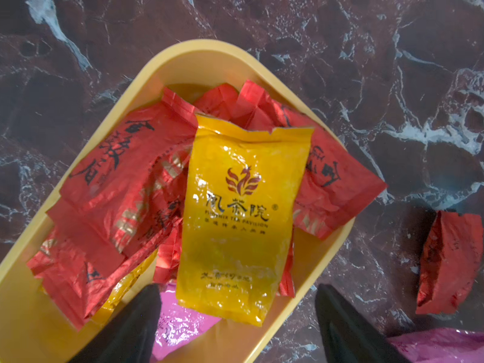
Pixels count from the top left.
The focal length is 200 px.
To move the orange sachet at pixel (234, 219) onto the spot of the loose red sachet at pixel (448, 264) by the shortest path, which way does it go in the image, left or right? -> right
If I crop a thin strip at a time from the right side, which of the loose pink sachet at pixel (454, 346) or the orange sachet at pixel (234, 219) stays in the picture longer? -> the orange sachet
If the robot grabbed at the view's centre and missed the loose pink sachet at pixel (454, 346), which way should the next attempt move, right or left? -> right
